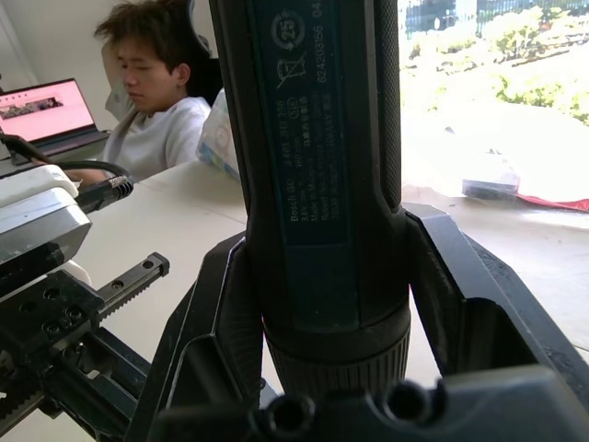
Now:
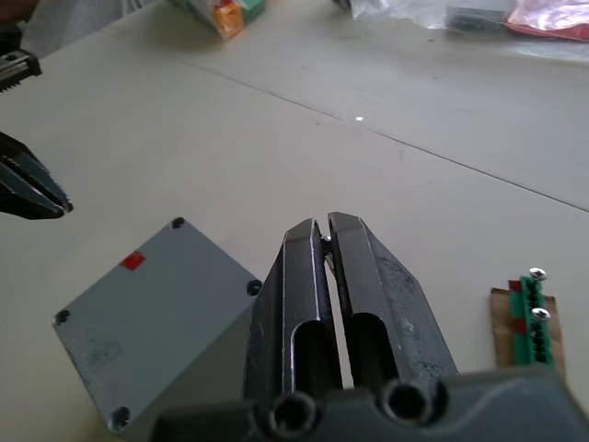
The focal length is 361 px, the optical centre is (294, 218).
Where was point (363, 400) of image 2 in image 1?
on the gripper
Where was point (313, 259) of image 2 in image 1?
on the gripper
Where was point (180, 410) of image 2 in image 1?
on the gripper
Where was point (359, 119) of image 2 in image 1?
hidden
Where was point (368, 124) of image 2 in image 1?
hidden
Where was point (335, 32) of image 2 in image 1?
hidden
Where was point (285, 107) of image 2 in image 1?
hidden
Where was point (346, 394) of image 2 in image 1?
on the gripper
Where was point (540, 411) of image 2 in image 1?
on the gripper
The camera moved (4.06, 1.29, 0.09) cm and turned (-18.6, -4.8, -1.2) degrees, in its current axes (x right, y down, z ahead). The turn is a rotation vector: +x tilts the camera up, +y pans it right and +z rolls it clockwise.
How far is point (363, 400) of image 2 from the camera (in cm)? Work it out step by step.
Same point in image 1: it moves with the camera, so can't triangulate
Depth by eye ≈ 5.3 cm
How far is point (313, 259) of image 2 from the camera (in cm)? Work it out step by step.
Same point in image 1: it moves with the camera, so can't triangulate
Depth by eye ≈ 7.5 cm
